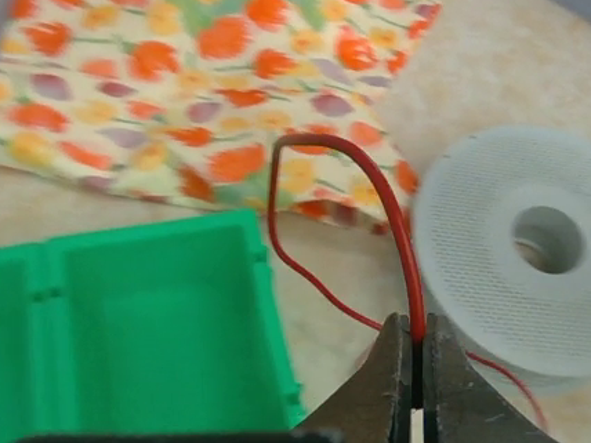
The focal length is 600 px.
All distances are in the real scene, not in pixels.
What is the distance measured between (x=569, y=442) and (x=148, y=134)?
39.1 cm

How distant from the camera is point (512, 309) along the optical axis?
375mm

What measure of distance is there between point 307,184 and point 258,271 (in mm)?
84

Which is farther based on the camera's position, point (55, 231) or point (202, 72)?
point (202, 72)

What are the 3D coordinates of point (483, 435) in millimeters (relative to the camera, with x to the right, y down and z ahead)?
(24, 27, 71)

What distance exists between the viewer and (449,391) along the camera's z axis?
0.090m

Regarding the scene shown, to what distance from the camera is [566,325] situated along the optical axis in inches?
14.56

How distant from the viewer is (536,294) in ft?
1.248

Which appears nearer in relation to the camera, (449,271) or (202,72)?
(449,271)

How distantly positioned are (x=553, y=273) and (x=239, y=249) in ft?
0.699

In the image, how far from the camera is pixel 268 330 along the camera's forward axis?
354mm

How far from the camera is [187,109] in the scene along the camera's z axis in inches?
19.63

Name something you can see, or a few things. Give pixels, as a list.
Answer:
- cable (384,188)

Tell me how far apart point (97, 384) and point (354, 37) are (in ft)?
1.191

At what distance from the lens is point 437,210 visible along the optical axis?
408mm

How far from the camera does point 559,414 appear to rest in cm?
40.5

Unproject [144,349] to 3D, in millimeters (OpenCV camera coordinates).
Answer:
(-98, 87, 424)
